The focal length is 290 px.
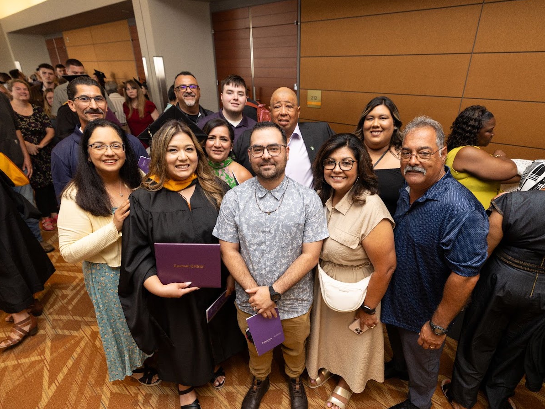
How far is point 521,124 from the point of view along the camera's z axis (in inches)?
114

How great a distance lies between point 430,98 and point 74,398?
177 inches

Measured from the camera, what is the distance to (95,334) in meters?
2.72

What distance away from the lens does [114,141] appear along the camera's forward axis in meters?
1.78

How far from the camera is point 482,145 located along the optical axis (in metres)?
2.30

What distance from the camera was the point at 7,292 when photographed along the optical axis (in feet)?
8.54

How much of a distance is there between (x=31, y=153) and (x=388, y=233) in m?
4.67

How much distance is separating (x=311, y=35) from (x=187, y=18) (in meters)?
2.59

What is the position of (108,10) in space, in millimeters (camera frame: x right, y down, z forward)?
(-3369, -4036, 6593)

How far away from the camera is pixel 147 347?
1769 millimetres

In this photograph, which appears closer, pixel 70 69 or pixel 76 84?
pixel 76 84

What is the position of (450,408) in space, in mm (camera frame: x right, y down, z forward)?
(1226, 1402, 1847)

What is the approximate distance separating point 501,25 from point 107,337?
14.6ft

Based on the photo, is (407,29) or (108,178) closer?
(108,178)

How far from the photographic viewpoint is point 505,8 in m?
2.81

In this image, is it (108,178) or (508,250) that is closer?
(508,250)

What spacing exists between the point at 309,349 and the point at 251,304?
718 millimetres

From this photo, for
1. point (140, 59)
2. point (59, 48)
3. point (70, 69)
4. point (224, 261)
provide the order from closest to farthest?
1. point (224, 261)
2. point (70, 69)
3. point (140, 59)
4. point (59, 48)

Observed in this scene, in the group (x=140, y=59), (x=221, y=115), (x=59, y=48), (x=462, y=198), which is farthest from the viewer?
(x=59, y=48)

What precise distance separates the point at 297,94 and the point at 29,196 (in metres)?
3.94

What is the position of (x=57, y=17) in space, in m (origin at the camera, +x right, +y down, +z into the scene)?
(-5.23, -4.59, 7.89)

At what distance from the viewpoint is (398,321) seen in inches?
64.8

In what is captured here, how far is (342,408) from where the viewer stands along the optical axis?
1891 mm
